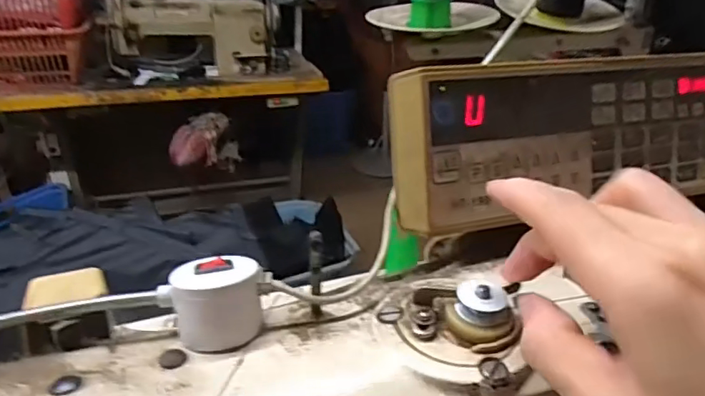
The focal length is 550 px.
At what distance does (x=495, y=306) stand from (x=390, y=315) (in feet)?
0.15

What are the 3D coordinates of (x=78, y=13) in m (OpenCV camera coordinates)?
(-0.680, -0.456, 1.364)

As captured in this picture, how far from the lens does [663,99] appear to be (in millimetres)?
323

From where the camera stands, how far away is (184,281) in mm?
226

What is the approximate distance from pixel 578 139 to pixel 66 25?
1.35 metres

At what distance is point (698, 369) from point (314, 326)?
0.471 feet

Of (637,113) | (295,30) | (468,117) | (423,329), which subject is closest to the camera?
(423,329)

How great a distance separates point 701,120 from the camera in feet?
1.09

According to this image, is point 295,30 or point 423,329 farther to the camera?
point 295,30

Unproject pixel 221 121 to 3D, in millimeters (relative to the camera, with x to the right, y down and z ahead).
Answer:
(-372, -218, 1563)

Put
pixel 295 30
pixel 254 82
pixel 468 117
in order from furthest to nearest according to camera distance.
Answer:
pixel 295 30, pixel 254 82, pixel 468 117

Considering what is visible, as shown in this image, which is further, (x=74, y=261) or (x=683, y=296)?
(x=74, y=261)

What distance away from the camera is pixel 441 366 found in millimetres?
216

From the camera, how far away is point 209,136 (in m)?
1.53

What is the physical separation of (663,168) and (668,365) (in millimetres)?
222

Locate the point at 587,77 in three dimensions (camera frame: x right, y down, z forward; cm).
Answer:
(12.9, -6.6, 30.2)

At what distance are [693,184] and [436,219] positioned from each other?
0.18 metres

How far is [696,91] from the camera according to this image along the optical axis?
0.33 meters

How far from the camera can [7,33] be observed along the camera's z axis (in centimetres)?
130.5

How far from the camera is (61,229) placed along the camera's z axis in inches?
32.73

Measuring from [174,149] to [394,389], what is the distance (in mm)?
1417

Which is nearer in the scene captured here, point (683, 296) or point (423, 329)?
point (683, 296)

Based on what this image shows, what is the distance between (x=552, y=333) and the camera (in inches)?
7.27
